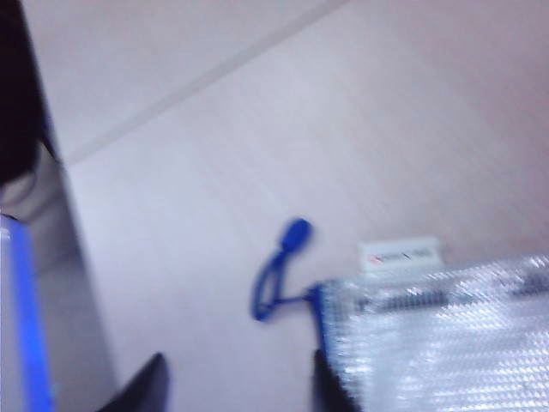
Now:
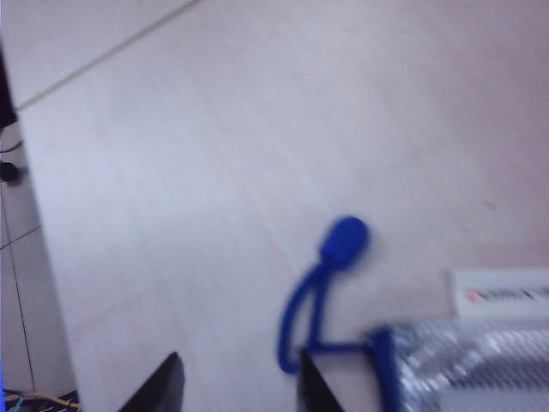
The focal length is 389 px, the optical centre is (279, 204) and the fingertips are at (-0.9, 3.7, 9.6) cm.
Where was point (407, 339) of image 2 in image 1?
[333, 288]
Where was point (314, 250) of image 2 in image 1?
[275, 241]
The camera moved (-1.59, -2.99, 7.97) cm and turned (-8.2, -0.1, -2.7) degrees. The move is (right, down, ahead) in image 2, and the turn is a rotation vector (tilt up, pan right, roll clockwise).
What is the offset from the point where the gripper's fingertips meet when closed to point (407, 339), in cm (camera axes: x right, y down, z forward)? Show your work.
Match in image 1: (333, 288)
Lens distortion: small
Corrected for the turn = (333, 288) rotated by (8.2, 0.1, 2.7) degrees = (330, 234)
Shift in y = 234 - 339 = -105 px
Pixels from centre = 234 - 204 = 30 px
Depth = (focal length × move down - pixels from centre × move ahead) / shift = (389 × (-2.99) - 30 × 7.97) / (-105) = (-1163.11 - 239.1) / (-105) = -1402.21 / (-105) = 13.4 cm
Right of the camera = (x - centre x) × depth / focal length = (407 - 279) × 13.4 / 389 = 4.4 cm
Down from the camera = (y - centre y) × depth / focal length = (339 - 204) × 13.4 / 389 = 4.7 cm
Offset = (right, down, depth) - fingertips = (4.4, 4.7, 13.4) - (-0.9, 3.7, 9.6) = (5.3, 1.0, 3.8) cm
Is that point where the fingertips would close? no
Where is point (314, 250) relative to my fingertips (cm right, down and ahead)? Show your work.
Match in image 1: (275, 241)
Lens distortion: small
Corrected for the turn = (275, 241) rotated by (8.2, 0.1, 2.7) degrees = (275, 185)
Shift in y = 185 - 250 = -65 px
Pixels from centre = 185 - 204 = -19 px
Depth = (focal length × move down - pixels from centre × move ahead) / shift = (389 × (-2.99) - (-19) × 7.97) / (-65) = (-1163.11 - (-151.43)) / (-65) = -1011.68 / (-65) = 15.6 cm
Right of the camera = (x - centre x) × depth / focal length = (314 - 279) × 15.6 / 389 = 1.4 cm
Down from the camera = (y - centre y) × depth / focal length = (250 - 204) × 15.6 / 389 = 1.8 cm
Offset = (right, down, depth) - fingertips = (1.4, 1.8, 15.6) - (-0.9, 3.7, 9.6) = (2.3, -1.9, 6.0) cm
Is that point where the fingertips would close? no
